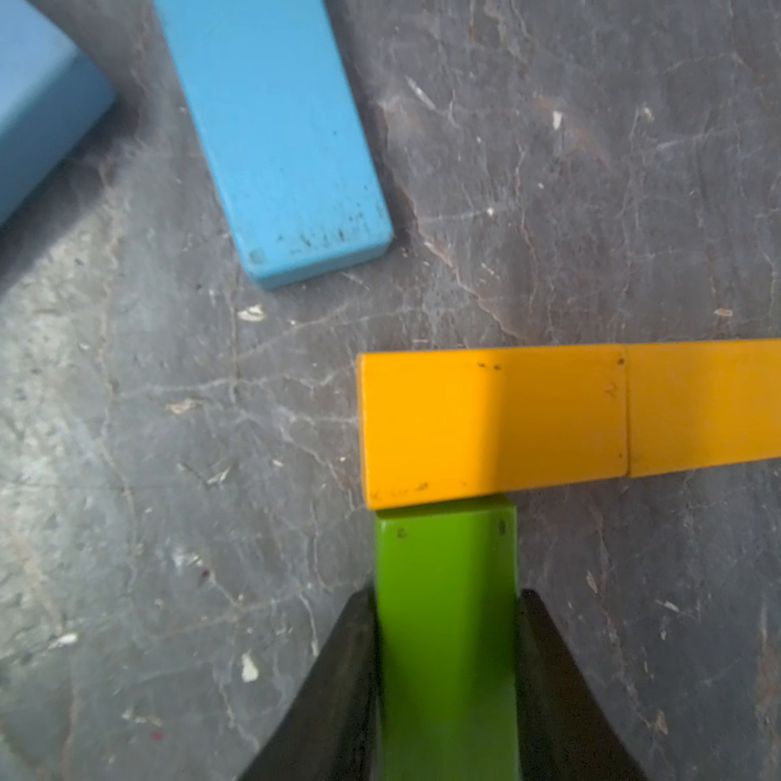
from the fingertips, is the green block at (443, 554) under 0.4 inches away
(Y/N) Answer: N.
